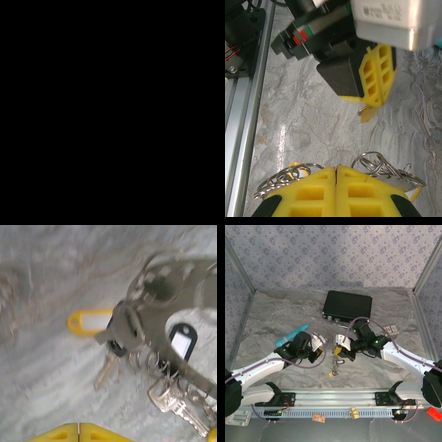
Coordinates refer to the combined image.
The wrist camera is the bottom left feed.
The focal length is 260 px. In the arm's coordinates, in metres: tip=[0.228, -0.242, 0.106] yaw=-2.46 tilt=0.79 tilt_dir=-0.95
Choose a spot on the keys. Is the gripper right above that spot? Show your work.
Keys: pixel (182, 408)
Going straight down, the gripper lands at: (70, 436)
Gap right in the picture: about 0.083 m
Gap up in the picture: about 0.019 m
Picture right, in the arm's axes = (cos(yaw), sin(yaw)) = (cos(-2.46), sin(-2.46)) = (-0.777, -0.630)
Picture up, in the arm's axes = (-sin(yaw), cos(yaw)) = (0.630, -0.777)
Move = gap right * picture right + gap up * picture up = 0.083 * (-0.777, -0.630) + 0.019 * (0.630, -0.777) = (-0.053, -0.067) m
Target = tip + move = (0.228, -0.242) + (-0.053, -0.067) = (0.175, -0.309) m
Distance to move = sqrt((-0.053)^2 + (-0.067)^2) = 0.085 m
Lined up (within 0.02 m)? 0.085 >= 0.02, so no
